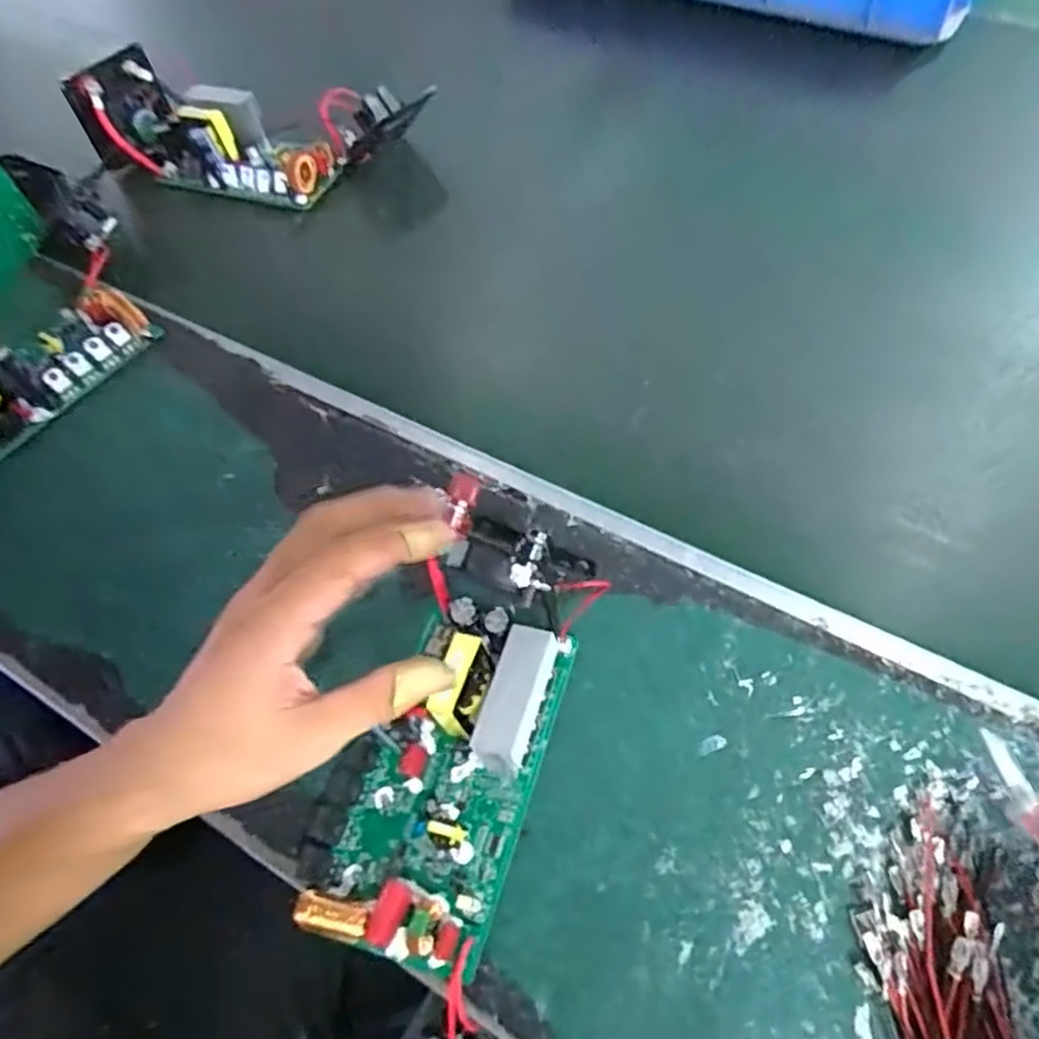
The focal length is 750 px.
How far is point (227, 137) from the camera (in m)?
0.737
